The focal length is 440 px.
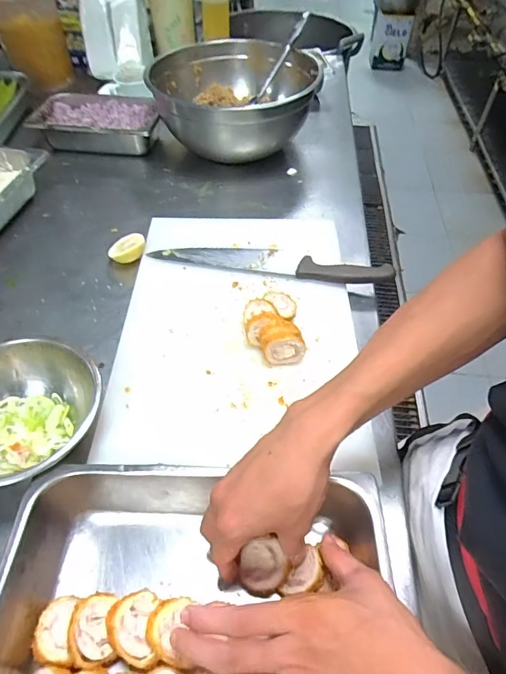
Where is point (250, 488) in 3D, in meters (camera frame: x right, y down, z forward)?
(-0.002, 0.113, 0.325)

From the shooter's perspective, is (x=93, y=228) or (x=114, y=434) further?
(x=93, y=228)

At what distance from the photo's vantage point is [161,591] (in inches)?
15.90

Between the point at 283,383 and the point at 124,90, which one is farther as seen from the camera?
the point at 124,90

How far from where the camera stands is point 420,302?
346mm

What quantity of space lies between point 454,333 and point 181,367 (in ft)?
1.08

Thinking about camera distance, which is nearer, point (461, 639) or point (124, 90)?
point (461, 639)

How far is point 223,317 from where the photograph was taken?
603mm

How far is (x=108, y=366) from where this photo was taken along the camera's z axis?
568mm

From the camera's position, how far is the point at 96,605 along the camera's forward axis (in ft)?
1.22

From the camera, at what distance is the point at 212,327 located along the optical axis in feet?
1.94

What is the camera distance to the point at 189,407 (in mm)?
513

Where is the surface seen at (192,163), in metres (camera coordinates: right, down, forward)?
(-0.126, -0.365, 0.916)

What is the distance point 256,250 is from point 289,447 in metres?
0.42

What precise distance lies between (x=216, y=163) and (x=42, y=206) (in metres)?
0.34

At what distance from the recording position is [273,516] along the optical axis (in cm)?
31.9

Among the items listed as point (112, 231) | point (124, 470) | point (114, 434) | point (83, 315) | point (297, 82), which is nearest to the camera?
point (124, 470)

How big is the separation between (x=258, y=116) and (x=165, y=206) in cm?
23.1

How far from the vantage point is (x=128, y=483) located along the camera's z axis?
41.6cm

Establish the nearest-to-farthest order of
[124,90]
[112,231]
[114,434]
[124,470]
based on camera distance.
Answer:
1. [124,470]
2. [114,434]
3. [112,231]
4. [124,90]

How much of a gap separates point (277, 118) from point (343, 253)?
0.28m

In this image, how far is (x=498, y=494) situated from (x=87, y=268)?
24.84 inches

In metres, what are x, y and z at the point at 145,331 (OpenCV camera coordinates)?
(-0.145, -0.007, 0.588)
